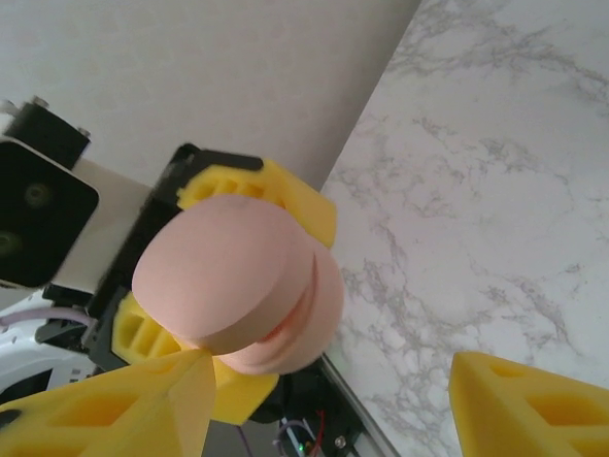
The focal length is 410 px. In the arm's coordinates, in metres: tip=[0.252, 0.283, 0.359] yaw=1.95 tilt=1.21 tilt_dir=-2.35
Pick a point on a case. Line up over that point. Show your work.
Case: at (232, 271)
Where the gripper would land: right of the picture
Error right in the picture ≈ -0.007 m
Error up in the picture ≈ 0.019 m
Picture right, in the arm's axes = (cos(yaw), sin(yaw)) = (cos(1.95), sin(1.95)) = (-0.370, 0.929)
Picture up, in the arm's axes = (-sin(yaw), cos(yaw)) = (-0.929, -0.370)
Move = error right · picture right + error up · picture up = -0.007 · (-0.370, 0.929) + 0.019 · (-0.929, -0.370) = (-0.015, -0.014) m
Goal = tip + move = (0.252, 0.283) + (-0.015, -0.014) = (0.237, 0.269) m
Length of the move = √((-0.015)² + (-0.014)²) = 0.021 m
Lined up before the move (within 0.02 m)? 0.021 ≥ 0.02, so no
